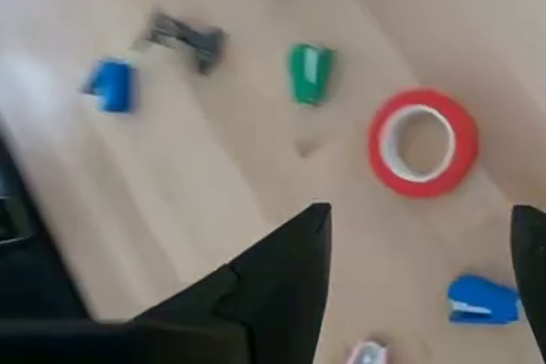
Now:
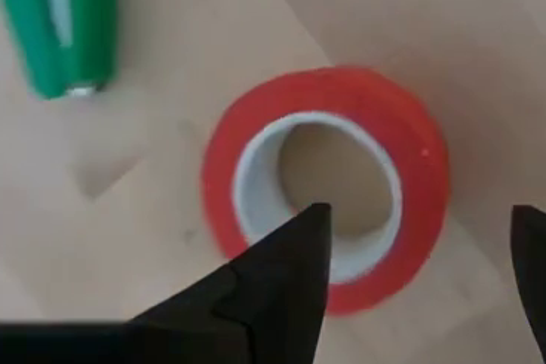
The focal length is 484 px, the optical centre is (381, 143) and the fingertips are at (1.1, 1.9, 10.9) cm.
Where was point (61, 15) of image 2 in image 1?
[310, 68]
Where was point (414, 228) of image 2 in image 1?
[458, 158]
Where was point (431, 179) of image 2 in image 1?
[469, 141]
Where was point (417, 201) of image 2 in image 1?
[460, 146]
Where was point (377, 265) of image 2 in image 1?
[439, 176]
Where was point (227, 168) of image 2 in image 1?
[379, 132]
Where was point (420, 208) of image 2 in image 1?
[463, 153]
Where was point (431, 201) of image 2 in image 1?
[468, 151]
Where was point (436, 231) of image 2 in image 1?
[470, 165]
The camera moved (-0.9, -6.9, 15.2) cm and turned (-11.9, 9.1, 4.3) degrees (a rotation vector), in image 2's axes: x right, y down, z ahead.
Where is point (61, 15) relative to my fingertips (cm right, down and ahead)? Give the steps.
In image 1: (310, 68)
Lens distortion: small
Without the rotation = (310, 68) rotated by (11.9, -9.1, -4.3) degrees = (212, -36)
Parallax in x = 212 - 61 = 151 px
Pixels from centre = 212 - 381 = -169 px
Depth = (focal length × move right - pixels from centre × move ahead) / parallax = (484 × (-0.9) - (-169) × 15.2) / 151 = (-435.6 - (-2568.8)) / 151 = 2133.2 / 151 = 14.1 cm
Right of the camera = (x - centre x) × depth / focal length = (61 - 381) × 14.1 / 484 = -9.3 cm
Down from the camera = (y - centre y) × depth / focal length = (15 - 143) × 14.1 / 484 = -3.7 cm
Offset = (right, down, depth) - fingertips = (-9.3, -3.7, 14.1) - (1.1, 1.9, 10.9) = (-10.4, -5.6, 3.2) cm
Between the fingers? no
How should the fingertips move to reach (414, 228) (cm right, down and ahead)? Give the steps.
In image 1: (458, 158)
Lens distortion: small
Without the rotation = (458, 158) rotated by (11.9, -9.1, -4.3) degrees = (378, 54)
Parallax in y = 54 - 228 = -174 px
Pixels from centre = 54 - 143 = -89 px
Depth = (focal length × move down - pixels from centre × move ahead) / parallax = (484 × (-6.9) - (-89) × 15.2) / (-174) = (-3339.6 - (-1352.8)) / (-174) = -1986.8 / (-174) = 11.4 cm
Right of the camera = (x - centre x) × depth / focal length = (414 - 381) × 11.4 / 484 = 0.8 cm
Down from the camera = (y - centre y) × depth / focal length = (228 - 143) × 11.4 / 484 = 2.0 cm
Offset = (right, down, depth) - fingertips = (0.8, 2.0, 11.4) - (1.1, 1.9, 10.9) = (-0.3, 0.1, 0.5) cm
Between the fingers? yes
